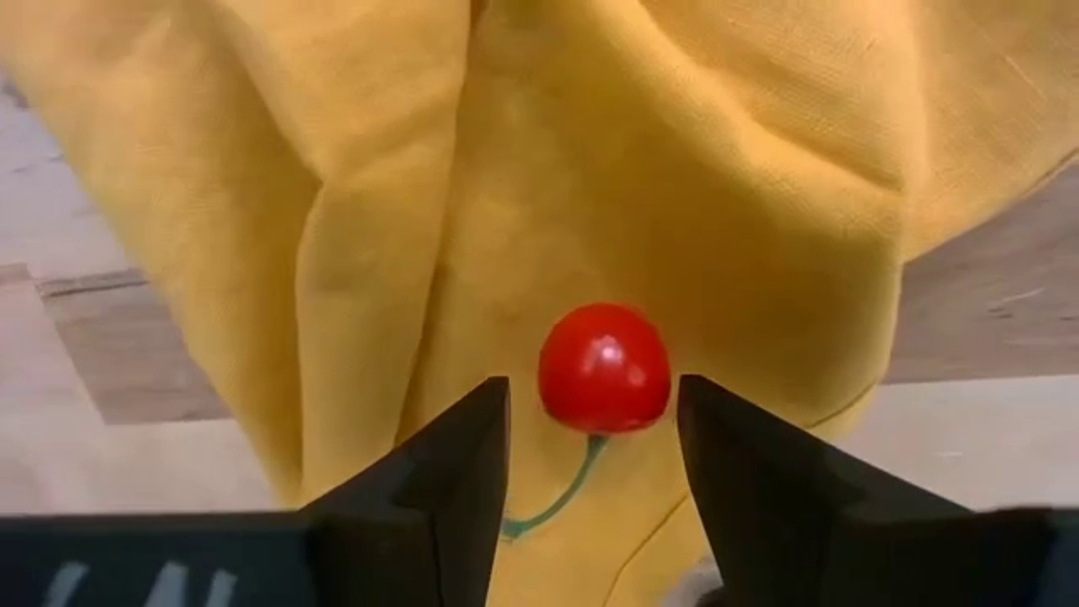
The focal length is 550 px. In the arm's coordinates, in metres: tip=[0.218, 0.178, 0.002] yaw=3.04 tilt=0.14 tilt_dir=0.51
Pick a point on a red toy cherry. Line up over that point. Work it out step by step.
Red toy cherry: at (602, 366)
Going straight down, the gripper lands at: (603, 397)
Gap right in the image: about 0.000 m
Gap up in the image: about 0.012 m
Image right, in the arm's axes = (cos(yaw), sin(yaw)) = (cos(3.04), sin(3.04)) = (-0.995, 0.101)
Image up, in the arm's axes = (-sin(yaw), cos(yaw)) = (-0.101, -0.995)
Move = gap right * image right + gap up * image up = 0.000 * (-0.995, 0.101) + 0.012 * (-0.101, -0.995) = (-0.001, -0.012) m
Goal = tip + move = (0.218, 0.178) + (-0.001, -0.012) = (0.217, 0.166) m
Distance to move = sqrt((-0.001)^2 + (-0.012)^2) = 0.012 m
Lined up before the move (within 0.02 m)? 0.012 < 0.02, so yes
